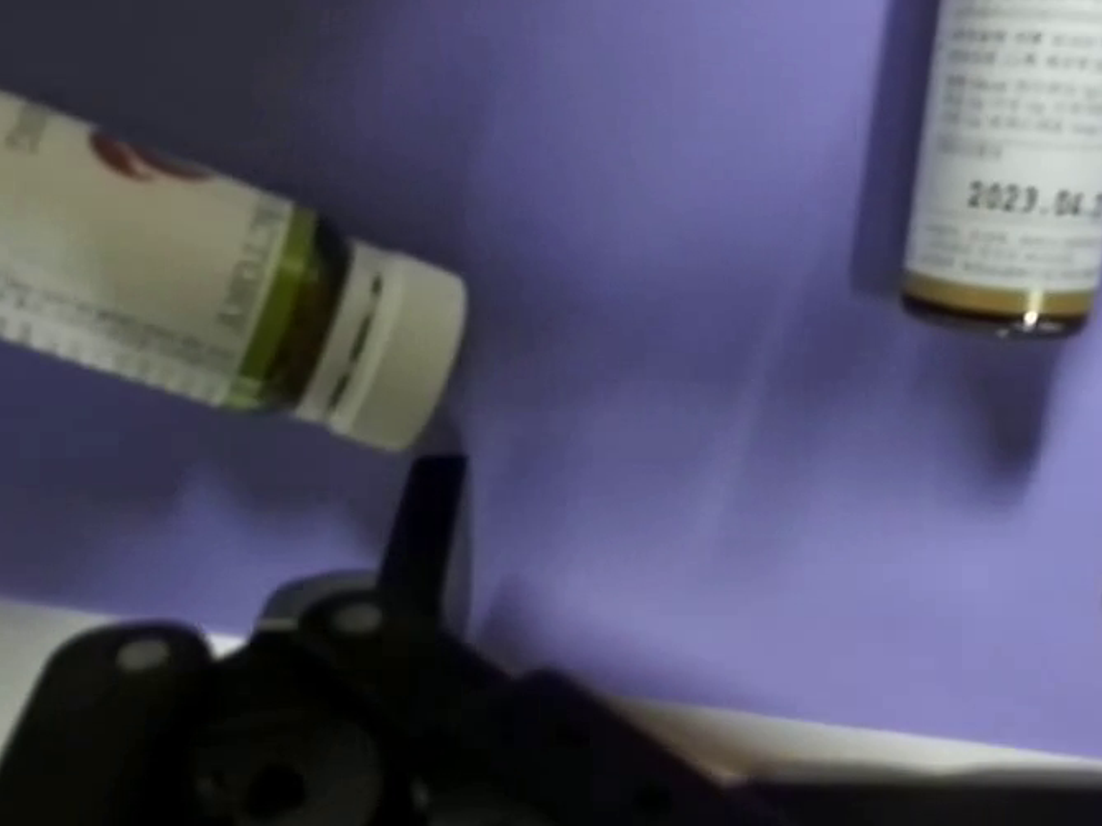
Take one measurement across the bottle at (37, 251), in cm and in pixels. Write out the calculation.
True size ≈ 2.3 cm
Edge pixels: (9, 340), (80, 120)
Size in the image = √((80 - 9)² + (340 - 120)²) = 231 px
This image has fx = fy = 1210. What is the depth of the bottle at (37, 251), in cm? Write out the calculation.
Distance from the camera = focal length · true size / size in the image = 1210 · 2.3 / 231 = 12.0 cm
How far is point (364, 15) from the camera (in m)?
0.143
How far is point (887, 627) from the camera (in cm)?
18.5
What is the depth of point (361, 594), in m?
0.117
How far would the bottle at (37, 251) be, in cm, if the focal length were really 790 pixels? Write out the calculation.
Distance from the camera = focal length · true size / size in the image = 790 · 2.3 / 231 = 7.9 cm
